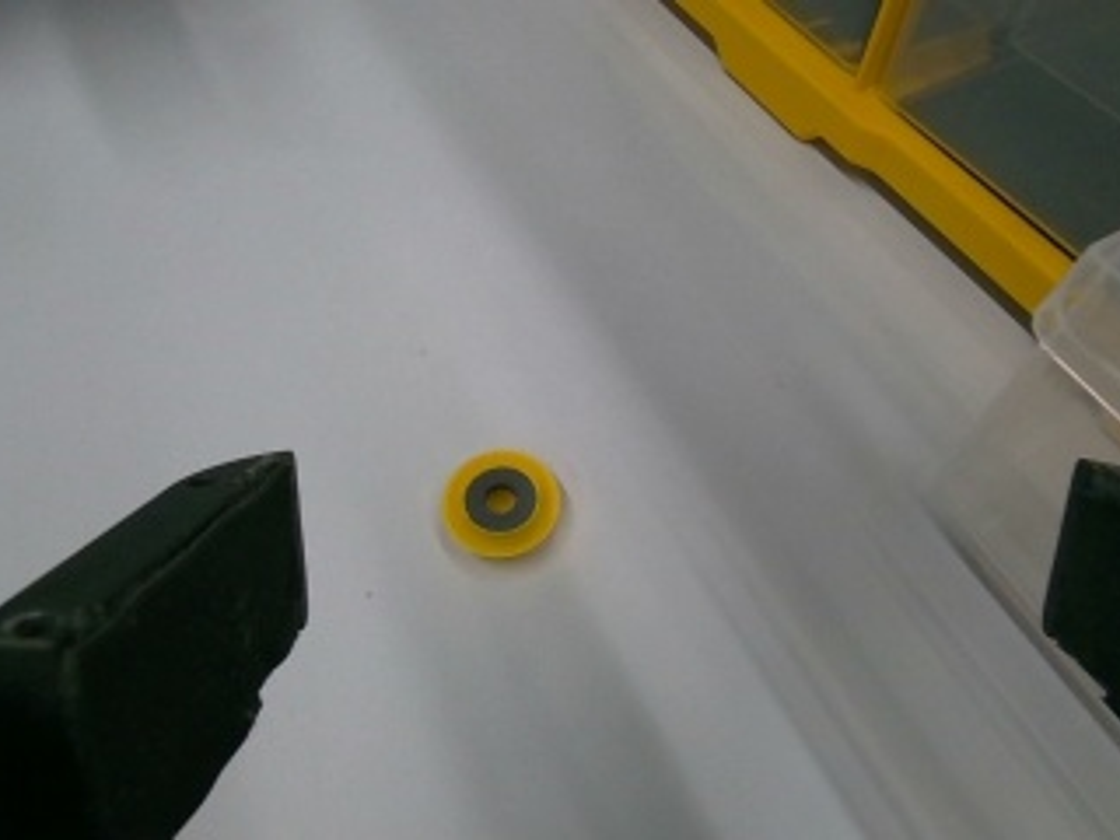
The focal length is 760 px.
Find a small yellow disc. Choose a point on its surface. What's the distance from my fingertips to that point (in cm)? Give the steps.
Where the fingertips would meet: at (657, 464), depth ≈ 11.2 cm
Small yellow disc: at (502, 498), depth ≈ 19.6 cm
Forward = object depth - fingertip depth = 19.6 - 11.2 = 8.4 cm
Right of the fingertips ≈ -3.3 cm
Down from the fingertips ≈ 1.4 cm
Distance = √(forward² + right² + down²) = √(8.4² + (-3.3)² + 1.4²) = 9.1 cm
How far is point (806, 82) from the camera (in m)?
0.264
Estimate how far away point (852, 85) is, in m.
0.257
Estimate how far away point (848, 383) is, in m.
0.222
